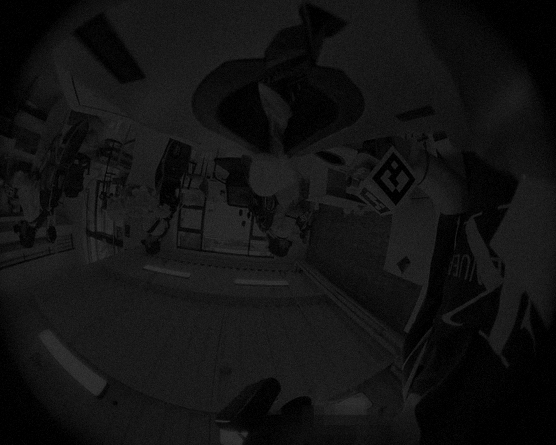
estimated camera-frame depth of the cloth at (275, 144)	0.1 metres
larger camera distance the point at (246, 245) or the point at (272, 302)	The point at (246, 245)
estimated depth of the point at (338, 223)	3.1 metres
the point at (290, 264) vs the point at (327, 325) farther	The point at (290, 264)
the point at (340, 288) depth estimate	2.7 metres
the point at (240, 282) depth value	2.6 metres
